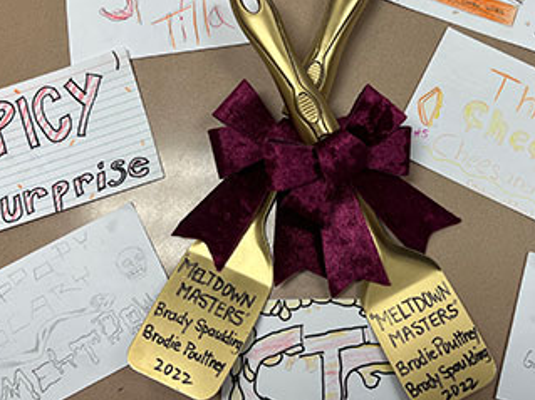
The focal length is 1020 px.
What's the actual width across the burgundy velvet bow (mm)? Roughly is fine.
Answer: 164
Tell me the distance from the camera to the white index card with drawing at (321, 390). [mm] Roughly is fine.
Answer: 698
Check whether the spatula head at (426, 332) measures more than 30 mm from side to side. (yes/no)
Answer: Yes.
How far would I have to move to get from the spatula head at (426, 332) to the gold spatula loop handle at (280, 59) in a straight line (mm)? Roughly is fine.
Answer: 208
Actual length of the spatula head at (426, 332), please. [mm] Roughly is fine.
Answer: 117
